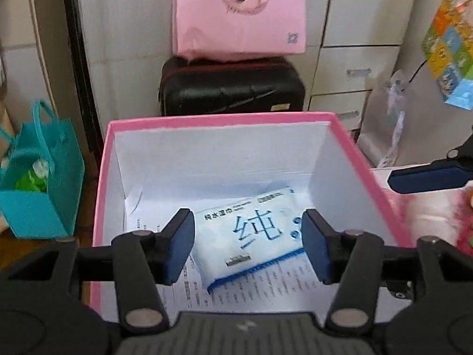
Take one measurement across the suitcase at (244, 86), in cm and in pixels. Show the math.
Real span ≈ 35.7 cm
Edge pixels: (159, 86), (304, 86)
Span in the image = 304 - 159 = 145 px
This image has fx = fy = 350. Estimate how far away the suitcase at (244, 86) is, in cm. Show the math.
Depth = focal length × real span / span in the image = 350 × 35.7 / 145 = 86.2 cm
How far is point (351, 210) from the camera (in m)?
0.288
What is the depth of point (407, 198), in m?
0.366
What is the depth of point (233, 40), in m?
0.802
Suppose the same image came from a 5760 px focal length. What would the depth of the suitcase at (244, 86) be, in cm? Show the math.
Depth = focal length × real span / span in the image = 5760 × 35.7 / 145 = 1418.2 cm
